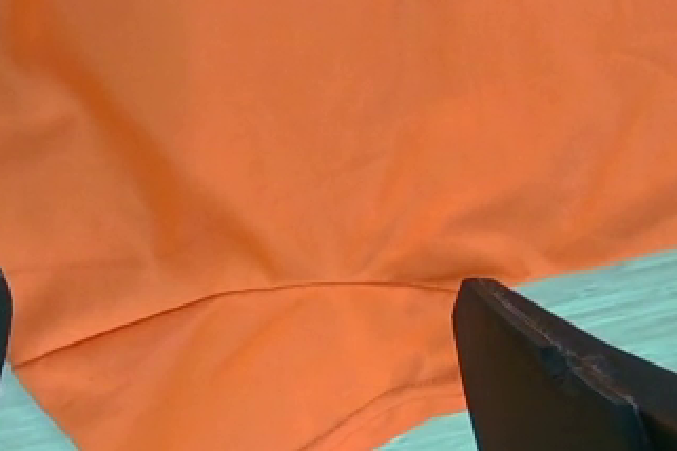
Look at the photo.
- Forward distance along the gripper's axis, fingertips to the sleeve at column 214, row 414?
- ~53 millimetres.
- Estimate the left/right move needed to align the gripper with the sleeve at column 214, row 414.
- Left: 13 millimetres.
